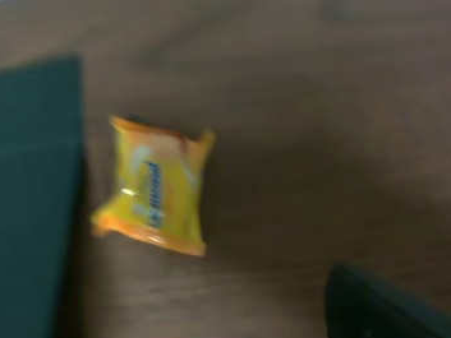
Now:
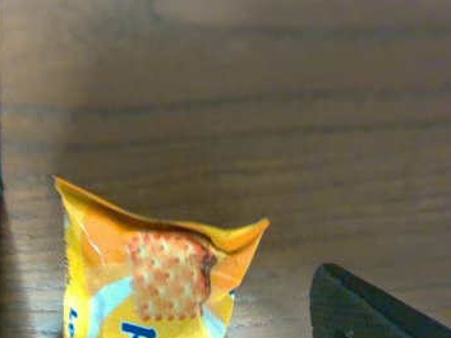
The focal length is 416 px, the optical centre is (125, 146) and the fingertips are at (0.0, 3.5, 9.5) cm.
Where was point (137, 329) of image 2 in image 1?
[152, 164]
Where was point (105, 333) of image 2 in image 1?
[137, 167]
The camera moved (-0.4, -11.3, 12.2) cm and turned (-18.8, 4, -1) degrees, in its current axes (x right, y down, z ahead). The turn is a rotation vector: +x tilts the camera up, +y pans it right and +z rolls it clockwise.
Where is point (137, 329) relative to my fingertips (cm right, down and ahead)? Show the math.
Same point in image 1: (152, 164)
Lens distortion: small
With the camera's turn undone = (152, 164) rotated by (18.8, -4, 1) degrees = (124, 24)
Shift in y = 24 - 329 = -305 px
Pixels from centre = 24 - 146 = -122 px
Depth = (focal length * move down - pixels from centre * move ahead) / shift = (416 * (-11.3) - (-122) * 12.2) / (-305) = (-4700.8 - (-1488.4)) / (-305) = -3212.4 / (-305) = 10.5 cm
Right of the camera = (x - centre x) * depth / focal length = (137 - 125) * 10.5 / 416 = 0.3 cm
Down from the camera = (y - centre y) * depth / focal length = (329 - 146) * 10.5 / 416 = 4.6 cm
Offset = (right, down, depth) - fingertips = (0.3, 4.6, 10.5) - (0.0, 3.5, 9.5) = (0.3, 1.1, 1.0) cm
Between the fingers? maybe
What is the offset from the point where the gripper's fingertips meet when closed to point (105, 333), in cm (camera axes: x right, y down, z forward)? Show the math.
Same point in image 1: (137, 167)
Lens distortion: small
With the camera's turn undone = (137, 167) rotated by (18.8, -4, 1) degrees = (108, 27)
Shift in y = 27 - 333 = -306 px
Pixels from centre = 27 - 146 = -119 px
Depth = (focal length * move down - pixels from centre * move ahead) / shift = (416 * (-11.3) - (-119) * 12.2) / (-306) = (-4700.8 - (-1451.8)) / (-306) = -3249 / (-306) = 10.6 cm
Right of the camera = (x - centre x) * depth / focal length = (105 - 125) * 10.6 / 416 = -0.5 cm
Down from the camera = (y - centre y) * depth / focal length = (333 - 146) * 10.6 / 416 = 4.8 cm
Offset = (right, down, depth) - fingertips = (-0.5, 4.8, 10.6) - (0.0, 3.5, 9.5) = (-0.5, 1.3, 1.1) cm
Between the fingers? maybe
